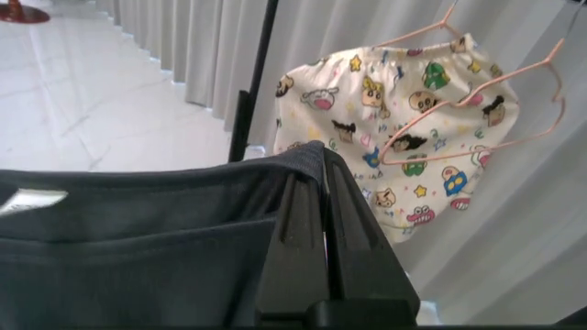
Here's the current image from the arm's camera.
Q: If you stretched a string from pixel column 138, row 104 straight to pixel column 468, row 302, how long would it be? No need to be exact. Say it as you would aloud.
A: One thousand nine hundred sixteen millimetres
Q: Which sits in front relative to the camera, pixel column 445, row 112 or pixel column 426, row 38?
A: Pixel column 445, row 112
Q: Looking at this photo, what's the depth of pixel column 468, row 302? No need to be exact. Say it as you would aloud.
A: One thousand fifty-nine millimetres
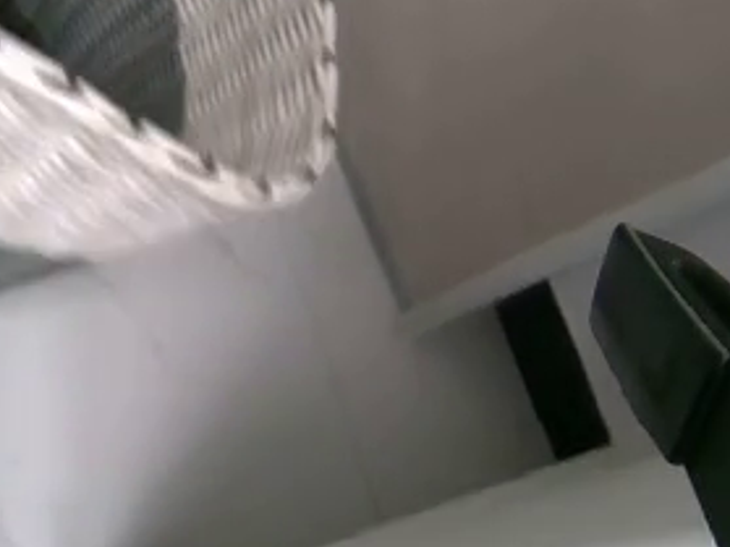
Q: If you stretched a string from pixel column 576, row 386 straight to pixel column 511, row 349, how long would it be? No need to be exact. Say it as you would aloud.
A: One hundred six millimetres
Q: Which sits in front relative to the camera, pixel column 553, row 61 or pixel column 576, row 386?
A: Pixel column 553, row 61
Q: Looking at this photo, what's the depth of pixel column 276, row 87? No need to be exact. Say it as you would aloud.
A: Four hundred eighty-seven millimetres
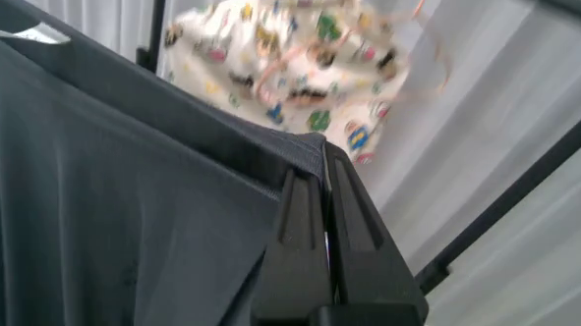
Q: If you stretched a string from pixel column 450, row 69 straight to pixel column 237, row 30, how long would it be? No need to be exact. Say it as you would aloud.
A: Seven hundred six millimetres
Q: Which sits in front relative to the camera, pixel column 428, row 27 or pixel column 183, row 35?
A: Pixel column 183, row 35
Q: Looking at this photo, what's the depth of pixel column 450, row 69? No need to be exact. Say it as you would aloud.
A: Nine hundred thirteen millimetres
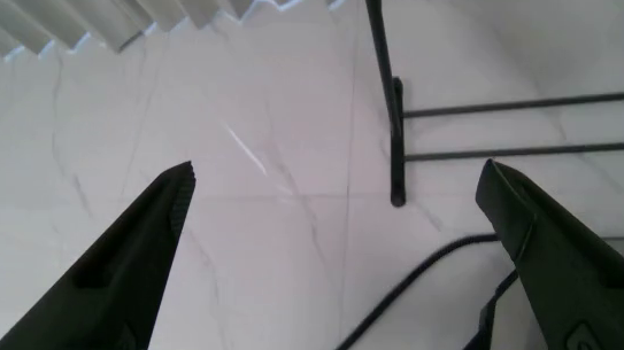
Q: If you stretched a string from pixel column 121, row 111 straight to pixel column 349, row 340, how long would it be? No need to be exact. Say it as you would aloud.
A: One thousand one hundred twenty-eight millimetres
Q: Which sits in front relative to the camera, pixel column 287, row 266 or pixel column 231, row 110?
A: Pixel column 287, row 266
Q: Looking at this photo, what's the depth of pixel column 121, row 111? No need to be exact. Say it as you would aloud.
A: One thousand three hundred eighty-six millimetres
